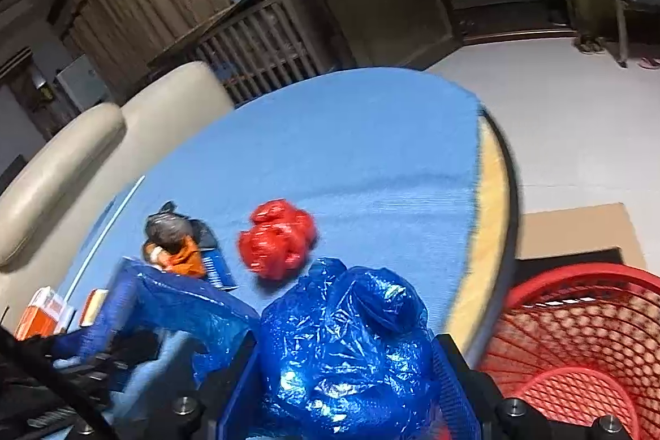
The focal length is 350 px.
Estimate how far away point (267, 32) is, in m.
1.843
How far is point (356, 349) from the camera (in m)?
0.100
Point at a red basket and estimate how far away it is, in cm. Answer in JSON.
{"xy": [589, 341], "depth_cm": 26.6}
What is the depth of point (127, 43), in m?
2.784
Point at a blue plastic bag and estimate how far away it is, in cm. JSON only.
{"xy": [344, 343], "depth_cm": 10.1}
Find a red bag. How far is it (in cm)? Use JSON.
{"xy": [281, 236], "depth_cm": 27.7}
